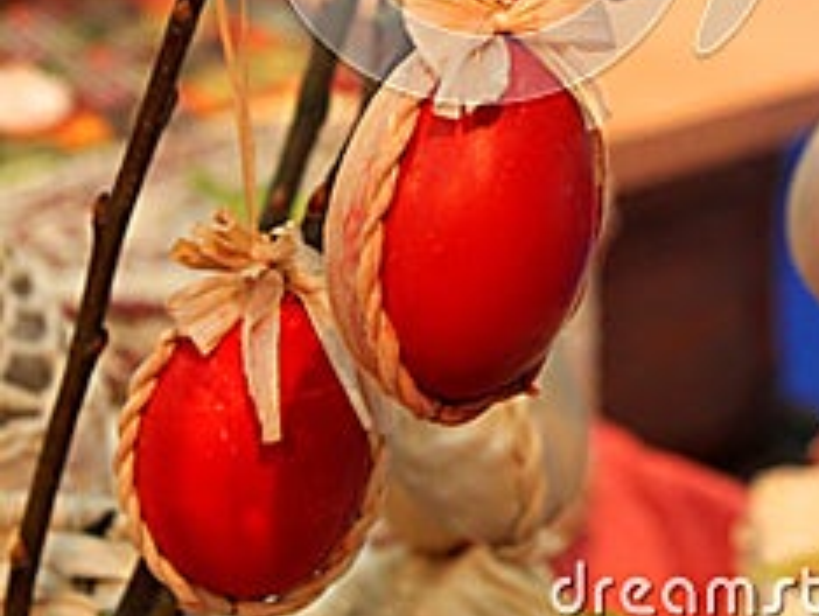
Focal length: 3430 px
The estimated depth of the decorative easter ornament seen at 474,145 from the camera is 509 mm.
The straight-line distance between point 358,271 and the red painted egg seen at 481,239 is 20 mm.
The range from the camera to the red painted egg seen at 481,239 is 504 mm.
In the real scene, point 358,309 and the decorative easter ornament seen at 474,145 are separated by 30 mm, point to point.
